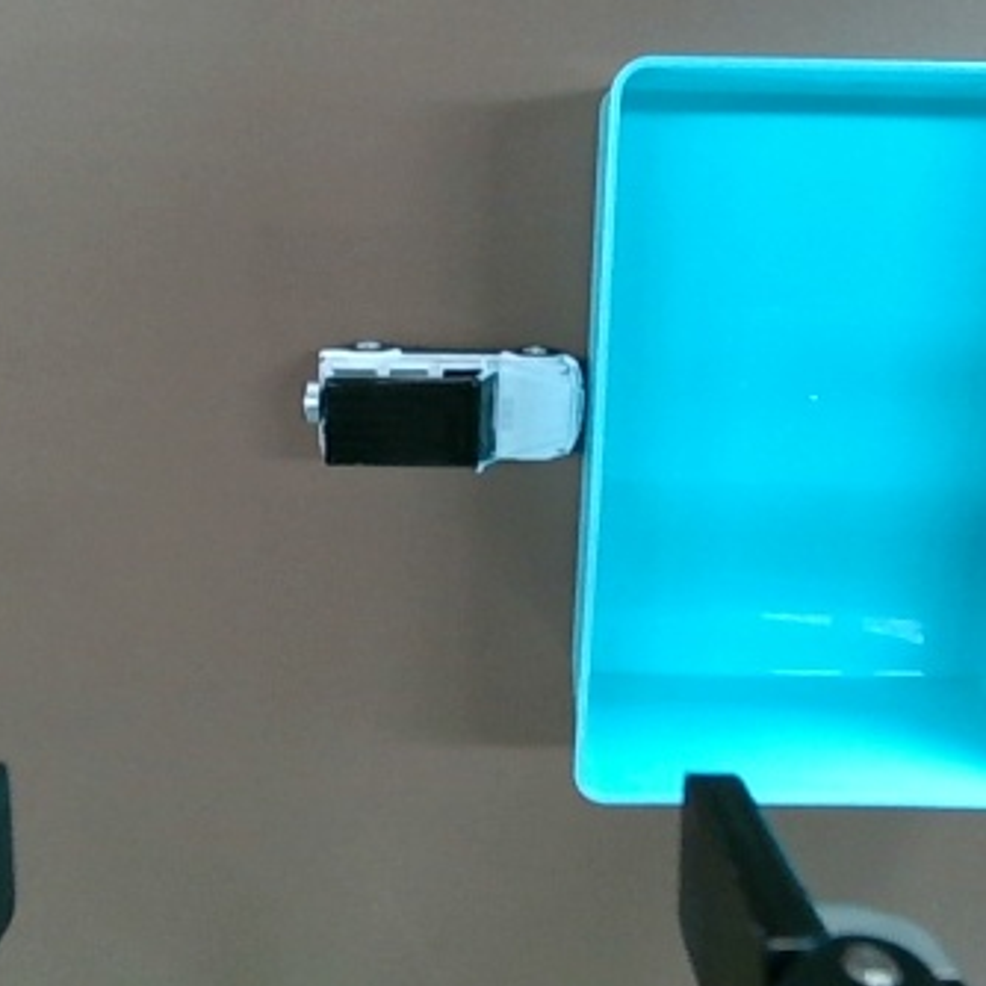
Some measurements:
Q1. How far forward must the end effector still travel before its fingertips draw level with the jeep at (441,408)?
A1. 35.5 centimeters along the approach axis.

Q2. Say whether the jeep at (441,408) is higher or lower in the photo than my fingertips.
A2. In the photo, the jeep at (441,408) appears higher than the fingertips.

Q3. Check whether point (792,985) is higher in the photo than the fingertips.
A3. No.

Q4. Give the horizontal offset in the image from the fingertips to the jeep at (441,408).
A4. I'd say 1.8 centimeters right.

